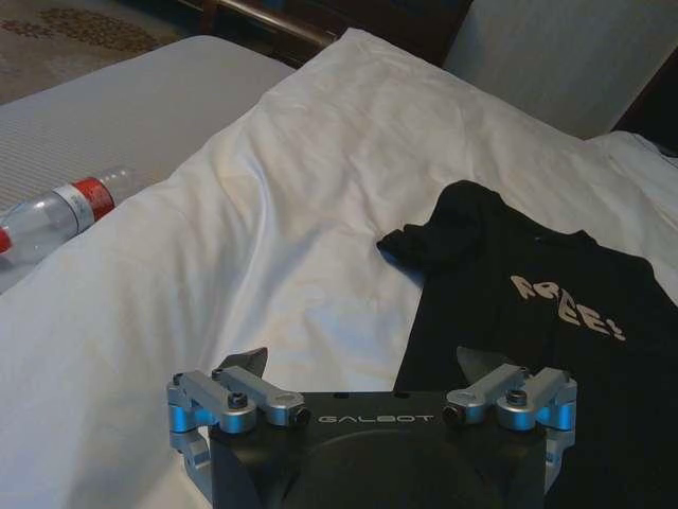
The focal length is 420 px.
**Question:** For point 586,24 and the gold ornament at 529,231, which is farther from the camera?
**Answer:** This photo doesn't show any gold ornament.

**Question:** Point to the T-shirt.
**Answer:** 530,298

